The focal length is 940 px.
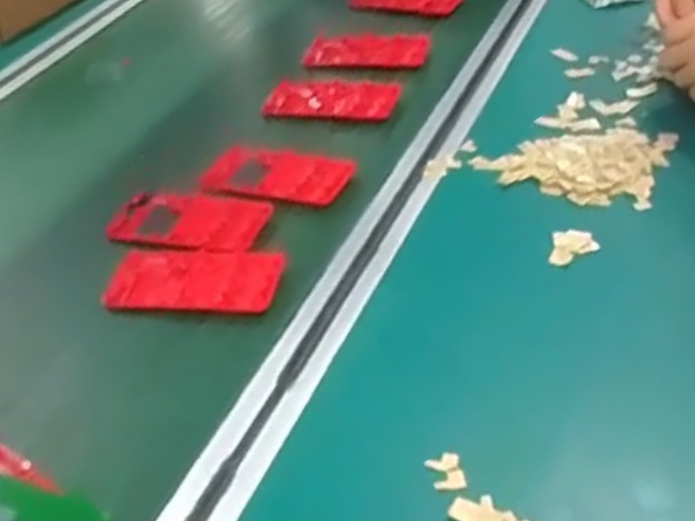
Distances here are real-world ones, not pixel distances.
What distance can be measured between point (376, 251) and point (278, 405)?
0.507 feet

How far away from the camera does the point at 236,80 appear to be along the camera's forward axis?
918mm

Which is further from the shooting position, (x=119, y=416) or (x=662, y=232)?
(x=662, y=232)

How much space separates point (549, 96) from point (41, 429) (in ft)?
1.77

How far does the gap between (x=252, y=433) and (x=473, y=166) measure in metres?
0.33

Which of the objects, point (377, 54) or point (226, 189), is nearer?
point (226, 189)

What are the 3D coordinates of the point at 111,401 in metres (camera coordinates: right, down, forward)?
(-0.151, 0.090, 0.601)

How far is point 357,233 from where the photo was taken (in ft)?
2.30

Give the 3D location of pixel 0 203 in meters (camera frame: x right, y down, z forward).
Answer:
(-0.294, -0.048, 0.786)

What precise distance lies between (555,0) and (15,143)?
583 millimetres

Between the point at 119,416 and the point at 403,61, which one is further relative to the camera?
the point at 403,61

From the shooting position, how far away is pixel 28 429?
581mm

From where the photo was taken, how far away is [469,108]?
85.0cm

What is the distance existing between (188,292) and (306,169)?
16.8 cm

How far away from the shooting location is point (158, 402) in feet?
1.97

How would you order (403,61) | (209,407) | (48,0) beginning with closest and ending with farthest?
(209,407)
(403,61)
(48,0)

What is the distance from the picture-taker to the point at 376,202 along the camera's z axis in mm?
736

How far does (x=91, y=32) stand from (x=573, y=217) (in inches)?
22.55

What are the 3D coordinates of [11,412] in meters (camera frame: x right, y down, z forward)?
(-0.212, 0.095, 0.587)

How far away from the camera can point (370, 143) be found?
2.646 feet

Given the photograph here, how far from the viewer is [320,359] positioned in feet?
2.00

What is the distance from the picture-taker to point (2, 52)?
3.219 feet

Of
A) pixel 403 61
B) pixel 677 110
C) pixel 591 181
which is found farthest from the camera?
pixel 403 61
